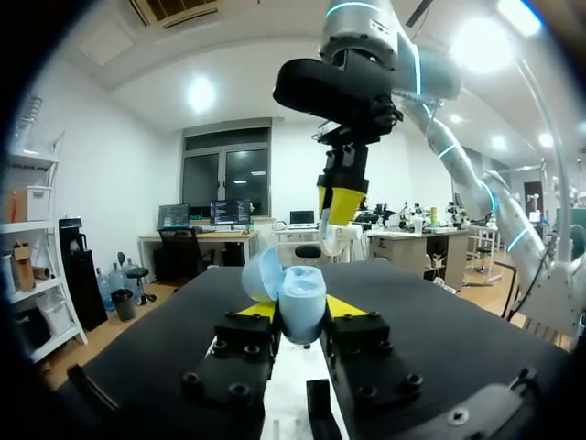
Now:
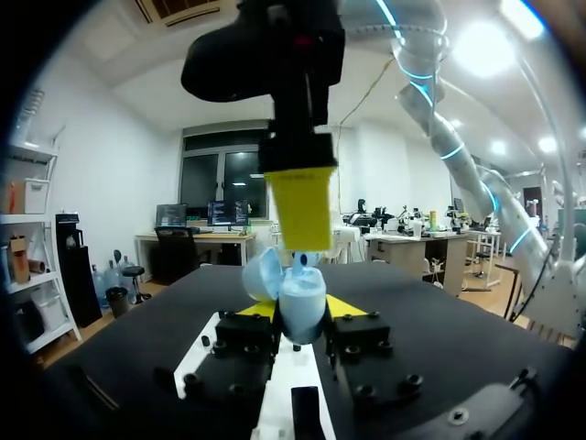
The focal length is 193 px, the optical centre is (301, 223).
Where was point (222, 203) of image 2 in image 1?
[224, 202]
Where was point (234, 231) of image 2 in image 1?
[237, 230]
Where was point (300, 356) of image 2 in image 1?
[310, 352]
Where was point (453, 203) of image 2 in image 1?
[454, 198]
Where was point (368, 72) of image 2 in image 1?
hidden
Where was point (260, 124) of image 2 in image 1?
[261, 122]
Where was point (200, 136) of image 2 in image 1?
[201, 135]
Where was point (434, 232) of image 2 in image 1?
[435, 228]
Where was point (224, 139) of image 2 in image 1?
[225, 139]
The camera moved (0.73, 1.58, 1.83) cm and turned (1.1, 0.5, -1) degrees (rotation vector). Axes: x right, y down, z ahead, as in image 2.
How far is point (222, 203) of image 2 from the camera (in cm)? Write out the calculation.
Same point in image 1: (224, 202)
Lens distortion: small
Corrected for the turn = (224, 202) rotated by (-1.1, -0.5, 1) degrees = (223, 204)
Disparity in x = 223 − 222 = 1 px, too small to triangulate
Estimated depth ≈ 229.5 cm
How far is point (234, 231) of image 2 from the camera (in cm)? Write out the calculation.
Same point in image 1: (237, 230)
Lens distortion: small
Corrected for the turn = (237, 230) rotated by (-1.1, -0.5, 1) degrees = (235, 233)
Disparity in y = 233 − 231 = 2 px, too small to triangulate
Estimated depth ≈ 225.8 cm
